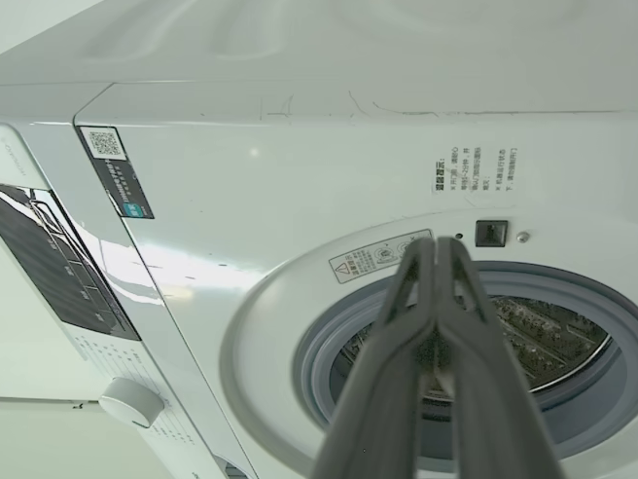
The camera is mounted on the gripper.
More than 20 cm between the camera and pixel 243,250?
yes
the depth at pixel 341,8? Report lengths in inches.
I'd say 17.3 in.
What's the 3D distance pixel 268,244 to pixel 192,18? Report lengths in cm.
Roughly 22.6 cm in a straight line.
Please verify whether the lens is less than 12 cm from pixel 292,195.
no
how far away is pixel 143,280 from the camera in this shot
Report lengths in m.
0.388 m or so.
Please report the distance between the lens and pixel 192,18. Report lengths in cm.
About 43.4 cm.
